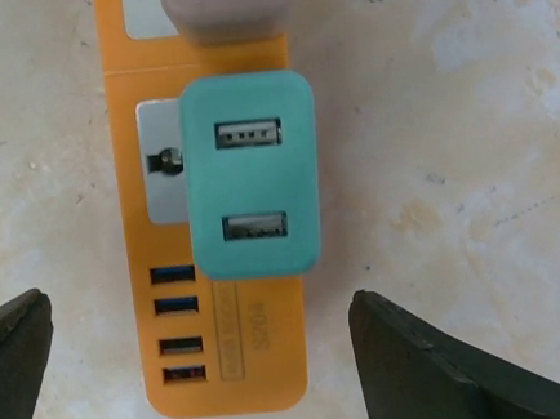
**Question:** If the orange power strip is the reference, is the teal USB plug farther from the camera or closer?
**Answer:** Closer

**Question:** Check this for me: is the teal USB plug narrower than 0.04 meters? Answer yes or no.
**Answer:** Yes

**Question:** Looking at the picture, is the orange power strip down or up from the teal USB plug? Just say which.
**Answer:** Down

